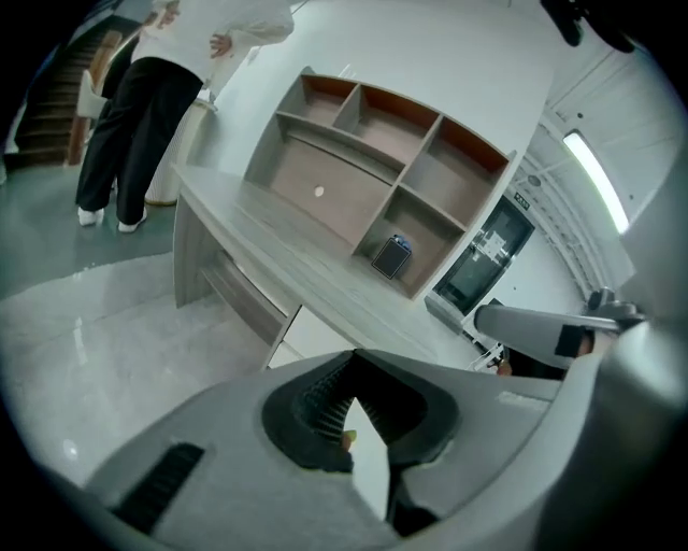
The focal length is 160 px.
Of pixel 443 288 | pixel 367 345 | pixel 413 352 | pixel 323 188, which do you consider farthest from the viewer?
pixel 443 288

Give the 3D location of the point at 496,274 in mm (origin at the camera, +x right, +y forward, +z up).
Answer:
(2928, 2542, -27)

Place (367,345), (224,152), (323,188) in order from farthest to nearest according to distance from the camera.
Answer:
(224,152) > (323,188) > (367,345)

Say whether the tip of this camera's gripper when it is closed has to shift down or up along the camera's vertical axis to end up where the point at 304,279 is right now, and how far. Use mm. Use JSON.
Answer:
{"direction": "up", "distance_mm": 44}

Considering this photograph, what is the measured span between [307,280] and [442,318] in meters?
3.092

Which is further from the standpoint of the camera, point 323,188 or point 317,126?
point 323,188

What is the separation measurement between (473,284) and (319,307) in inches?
140.99

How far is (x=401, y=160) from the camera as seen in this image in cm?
40.5

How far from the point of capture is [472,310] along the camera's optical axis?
274.7cm

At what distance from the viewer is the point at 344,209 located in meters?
0.630

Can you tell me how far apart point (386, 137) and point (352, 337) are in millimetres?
690

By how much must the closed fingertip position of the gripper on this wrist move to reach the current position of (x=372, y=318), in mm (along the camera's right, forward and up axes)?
(38, 179, -28)

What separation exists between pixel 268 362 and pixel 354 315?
0.307 meters

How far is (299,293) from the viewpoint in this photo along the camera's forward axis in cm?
23.4

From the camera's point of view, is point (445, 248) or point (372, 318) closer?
point (372, 318)

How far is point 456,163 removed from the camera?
0.445 meters

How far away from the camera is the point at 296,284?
0.246 meters

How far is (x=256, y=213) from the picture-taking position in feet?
1.239

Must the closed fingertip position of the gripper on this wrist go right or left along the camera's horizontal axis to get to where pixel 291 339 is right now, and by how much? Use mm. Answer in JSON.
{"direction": "left", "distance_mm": 125}

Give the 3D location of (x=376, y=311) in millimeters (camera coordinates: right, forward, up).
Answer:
(59, 317, -76)

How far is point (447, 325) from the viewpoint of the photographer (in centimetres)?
261.1

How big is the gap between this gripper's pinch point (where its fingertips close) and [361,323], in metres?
0.152

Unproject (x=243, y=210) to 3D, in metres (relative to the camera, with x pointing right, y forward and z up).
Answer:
(-0.260, 0.351, 0.158)

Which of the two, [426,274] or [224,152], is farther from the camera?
[224,152]

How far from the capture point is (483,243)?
2.537 m

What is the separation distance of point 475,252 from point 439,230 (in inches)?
117.75

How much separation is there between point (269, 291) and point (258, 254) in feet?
0.290
